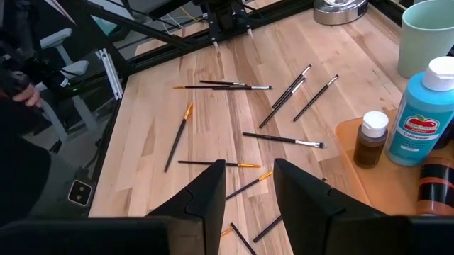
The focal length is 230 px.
What are the components, in meters, of the vector that starts at the fingertips and ends at the teal bottle? Use camera axes x forward, y left, z up.

0.124, -0.188, 0.039

